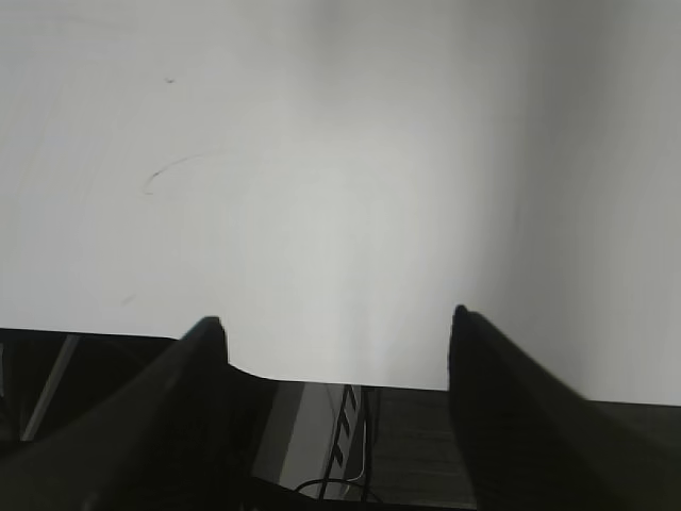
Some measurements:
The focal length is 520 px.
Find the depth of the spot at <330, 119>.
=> 24.6 cm
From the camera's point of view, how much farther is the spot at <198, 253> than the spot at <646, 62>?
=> 5.5 cm
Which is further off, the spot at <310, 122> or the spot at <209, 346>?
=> the spot at <310, 122>
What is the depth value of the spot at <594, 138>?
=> 23.9 cm
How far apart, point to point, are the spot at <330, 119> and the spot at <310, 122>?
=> 1.0 cm
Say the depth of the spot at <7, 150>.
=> 26.7 cm
